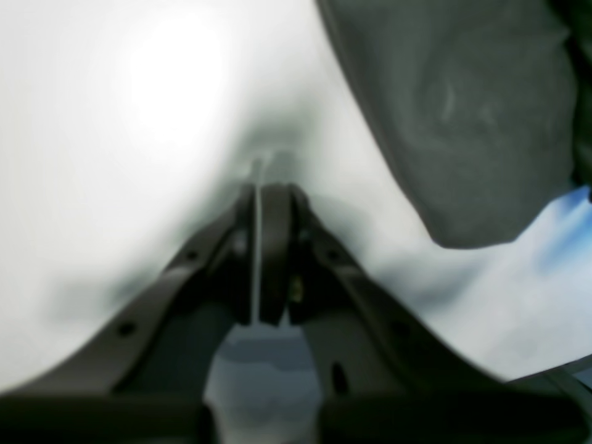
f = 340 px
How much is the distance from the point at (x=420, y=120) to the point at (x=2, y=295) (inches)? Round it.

7 inches

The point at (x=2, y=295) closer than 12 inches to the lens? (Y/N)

Y

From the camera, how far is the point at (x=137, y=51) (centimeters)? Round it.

11 centimeters

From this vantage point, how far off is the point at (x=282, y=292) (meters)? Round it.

0.10 meters

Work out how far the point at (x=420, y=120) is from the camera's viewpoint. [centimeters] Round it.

14 centimeters

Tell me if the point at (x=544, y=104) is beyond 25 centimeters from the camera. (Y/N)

N

